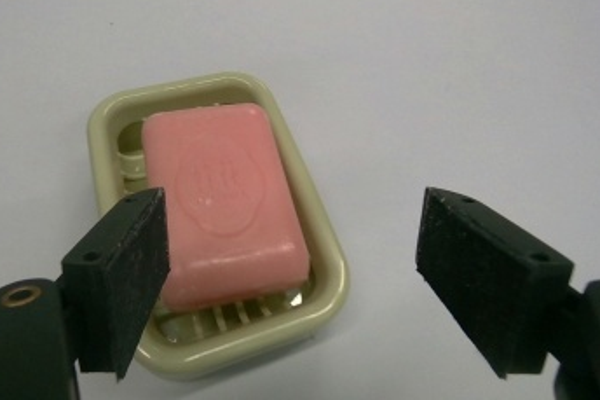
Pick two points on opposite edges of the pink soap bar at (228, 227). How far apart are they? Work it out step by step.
Actual size ≈ 7.8 cm
Edges: (211, 107), (239, 299)
Size in the image = √((239 − 211)² + (299 − 107)²) = 194 px
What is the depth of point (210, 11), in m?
0.248
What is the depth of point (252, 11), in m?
0.251
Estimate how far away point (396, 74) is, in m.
0.234
